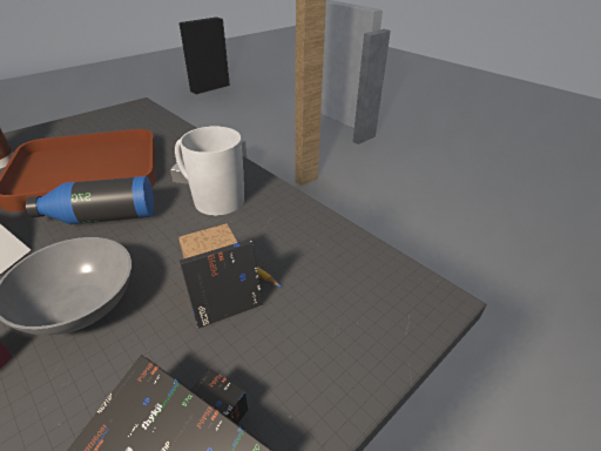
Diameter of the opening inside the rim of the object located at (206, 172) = 8.2 centimetres
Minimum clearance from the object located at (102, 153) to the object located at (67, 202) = 1.8 centimetres
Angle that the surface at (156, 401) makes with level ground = 20 degrees
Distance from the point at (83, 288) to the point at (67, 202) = 13.7 centimetres
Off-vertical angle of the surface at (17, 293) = 30 degrees
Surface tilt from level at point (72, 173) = 0 degrees
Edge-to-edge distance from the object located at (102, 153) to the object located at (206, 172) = 5.5 centimetres
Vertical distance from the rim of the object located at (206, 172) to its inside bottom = 10.2 centimetres
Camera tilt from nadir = 51 degrees
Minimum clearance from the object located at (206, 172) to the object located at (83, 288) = 14.1 centimetres
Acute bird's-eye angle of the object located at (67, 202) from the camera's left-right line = 11 degrees
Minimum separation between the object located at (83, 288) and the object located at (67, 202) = 7.5 centimetres
